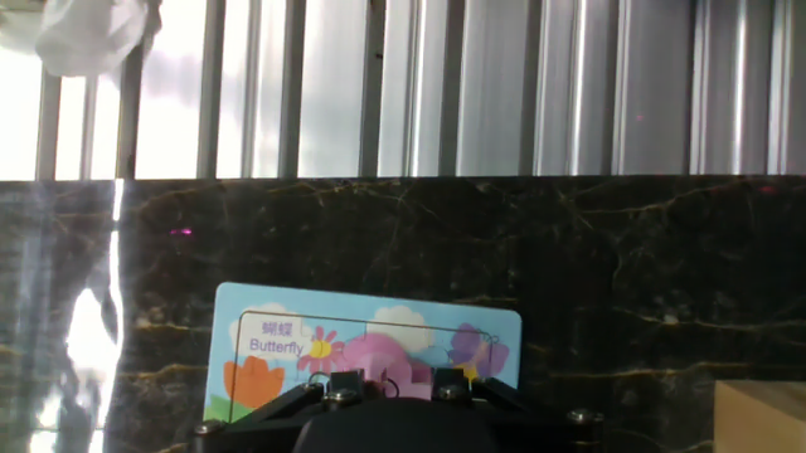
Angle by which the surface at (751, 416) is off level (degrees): 90
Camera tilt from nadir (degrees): 2
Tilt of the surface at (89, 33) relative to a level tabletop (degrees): 51
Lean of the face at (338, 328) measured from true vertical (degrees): 87
